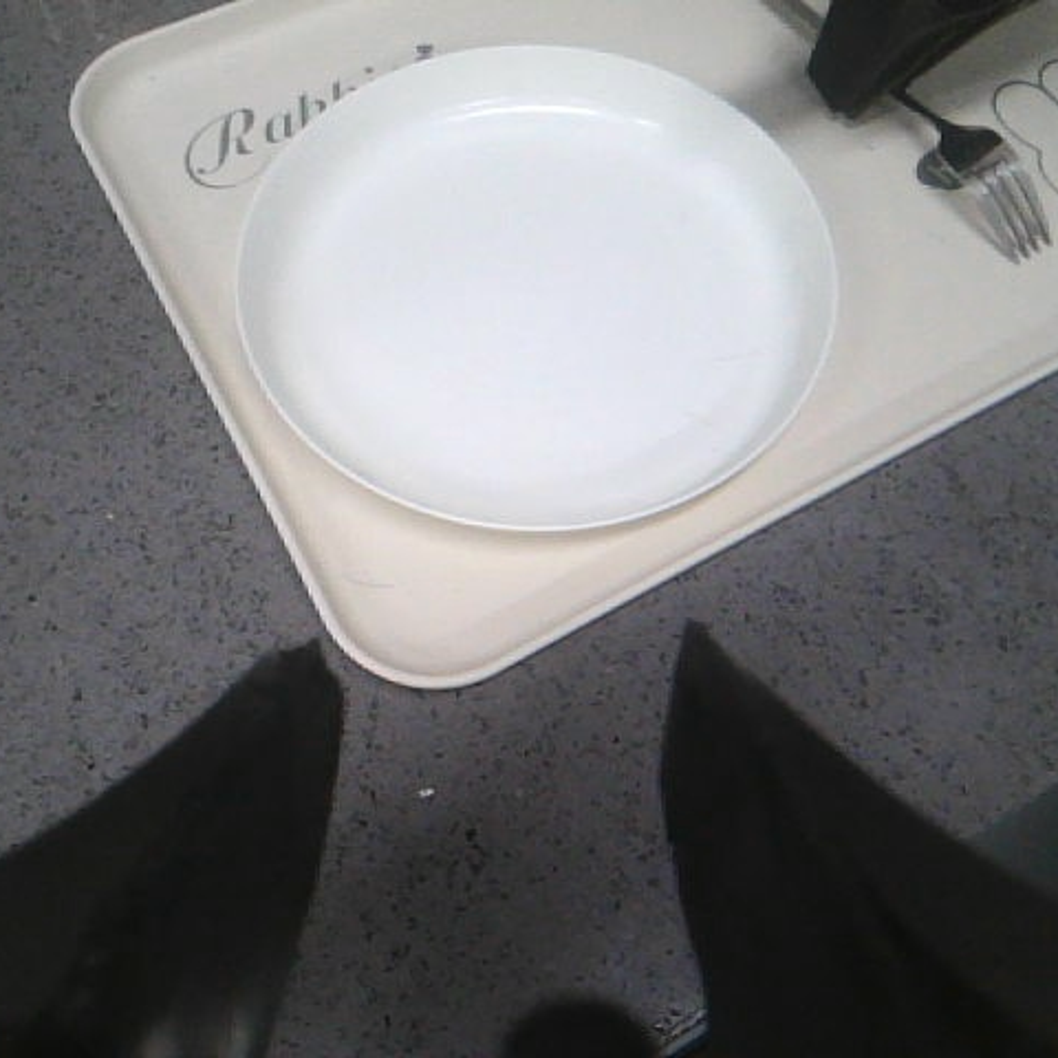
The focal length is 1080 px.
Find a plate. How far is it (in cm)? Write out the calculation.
Location: (536, 281)
Edges: (239, 288), (836, 288)
Span in pixels = 836 − 239 = 597 px
Real span ≈ 18.4 cm
Depth = focal length × real span ÷ span in pixels = 1080 × 18.4 ÷ 597 = 33.3 cm
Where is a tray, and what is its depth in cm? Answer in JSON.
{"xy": [188, 109], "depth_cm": 39.0}
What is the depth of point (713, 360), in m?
0.338
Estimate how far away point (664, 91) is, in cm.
37.2
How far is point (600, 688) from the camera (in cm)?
29.4
